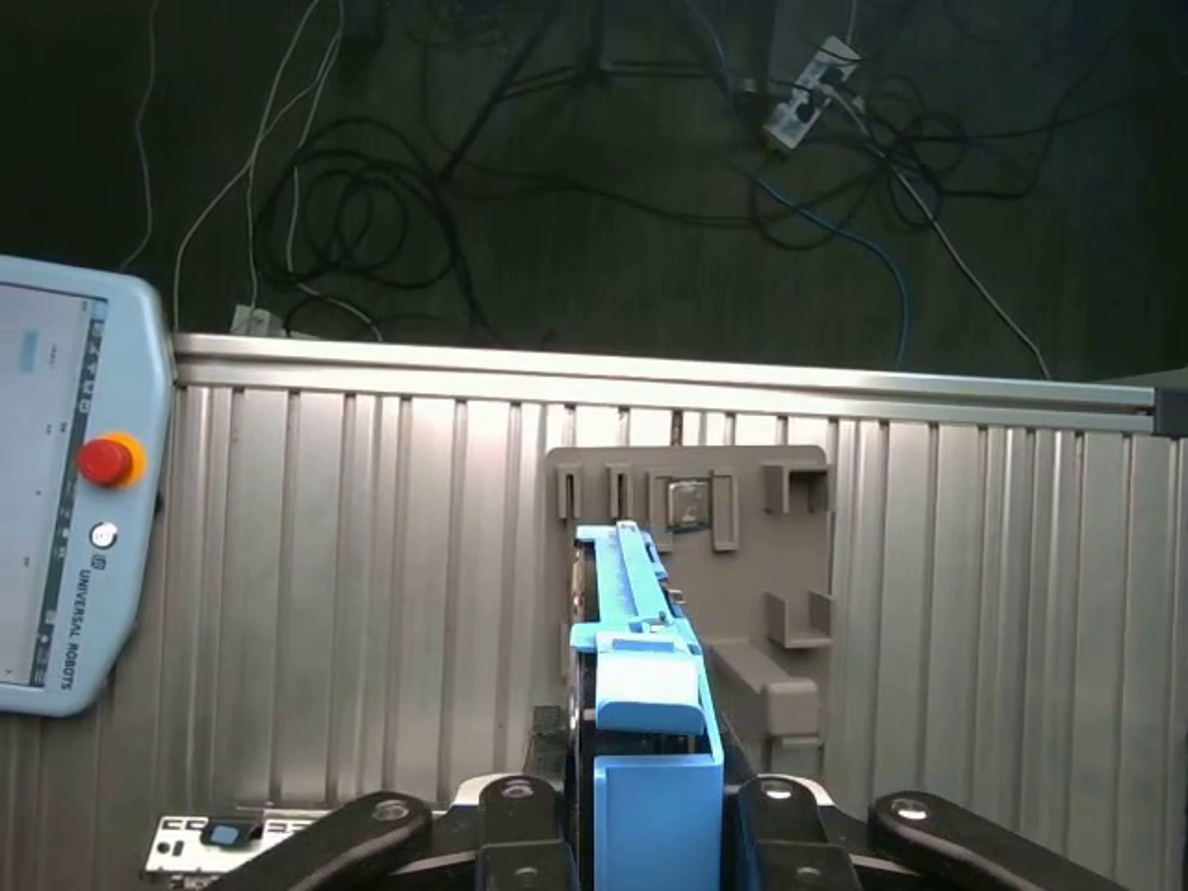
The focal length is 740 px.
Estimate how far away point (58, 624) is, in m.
0.477
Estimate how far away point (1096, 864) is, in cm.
56.4
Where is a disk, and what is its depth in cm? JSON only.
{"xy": [643, 695], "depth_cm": 11.2}
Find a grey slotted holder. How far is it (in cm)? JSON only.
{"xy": [723, 541], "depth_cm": 52.8}
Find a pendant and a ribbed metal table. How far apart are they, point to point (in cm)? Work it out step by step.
Pendant: at (58, 520), depth ≈ 48.2 cm
Ribbed metal table: at (372, 555), depth ≈ 52.5 cm
Difference in the image plane ≈ 19.9 cm
Depth difference = 52.5 - 48.2 = 4.3 cm
Straight-line distance = √(difference in the image plane² + depth difference²) = √(19.9² + 4.3²) = 20.4 cm
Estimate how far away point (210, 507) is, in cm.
51.8
